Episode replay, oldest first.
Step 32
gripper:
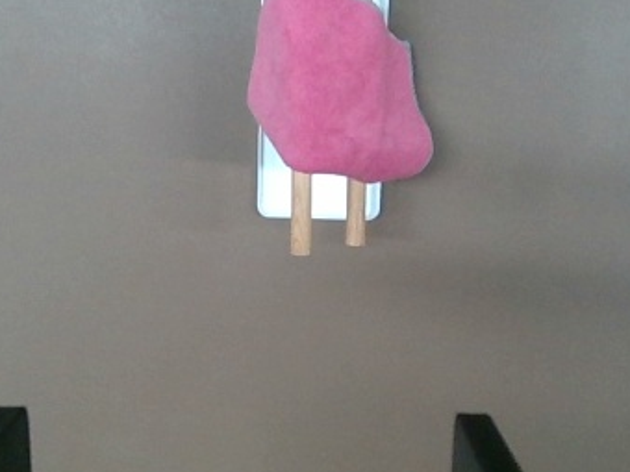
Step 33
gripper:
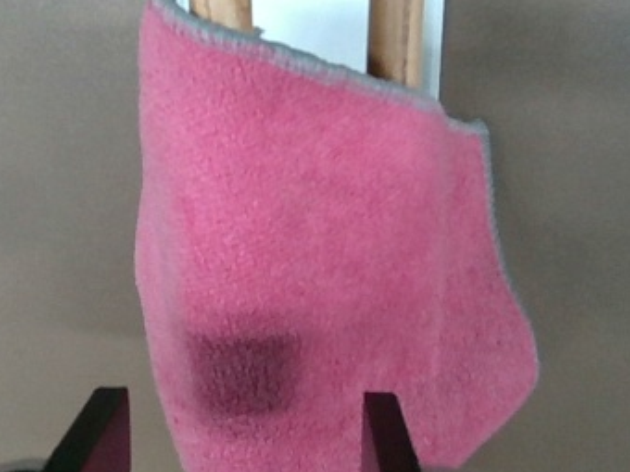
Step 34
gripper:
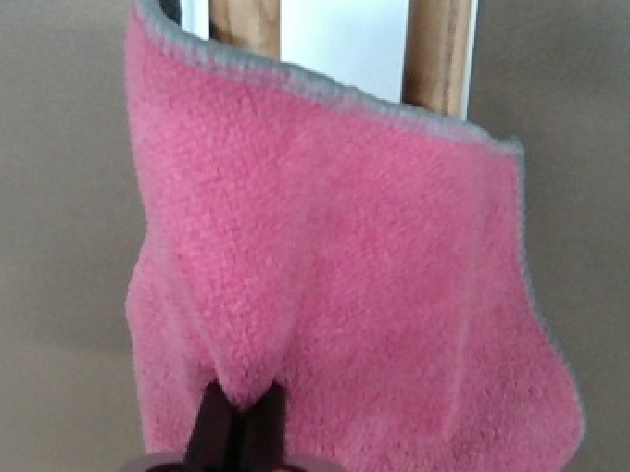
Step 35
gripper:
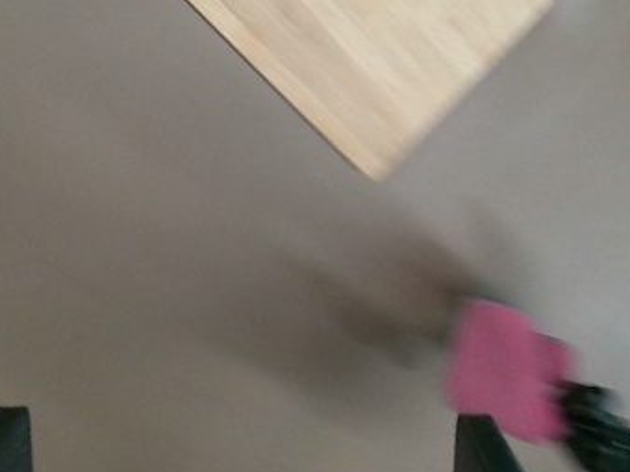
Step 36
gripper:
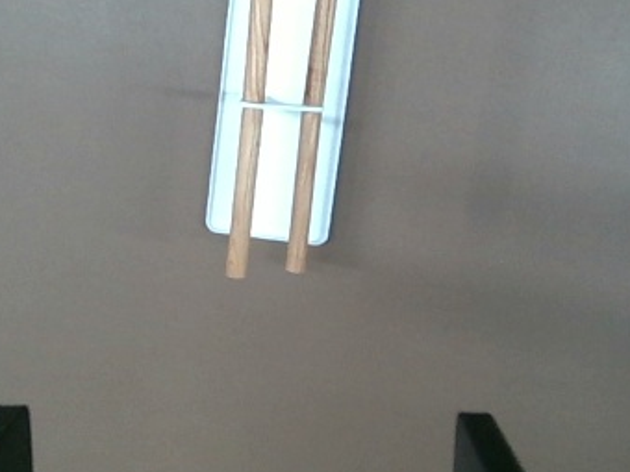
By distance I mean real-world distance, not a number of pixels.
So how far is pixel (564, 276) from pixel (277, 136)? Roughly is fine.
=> 29 centimeters
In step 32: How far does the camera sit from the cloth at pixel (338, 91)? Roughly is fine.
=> 48 centimeters
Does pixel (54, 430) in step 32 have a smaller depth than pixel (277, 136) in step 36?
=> Nope
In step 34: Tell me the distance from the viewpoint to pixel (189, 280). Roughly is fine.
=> 14 centimeters
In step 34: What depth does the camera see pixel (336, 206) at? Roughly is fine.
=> 15 centimeters
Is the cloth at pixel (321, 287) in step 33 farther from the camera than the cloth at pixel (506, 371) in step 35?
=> Nope
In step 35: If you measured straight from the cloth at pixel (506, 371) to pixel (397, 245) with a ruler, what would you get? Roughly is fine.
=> 16 centimeters
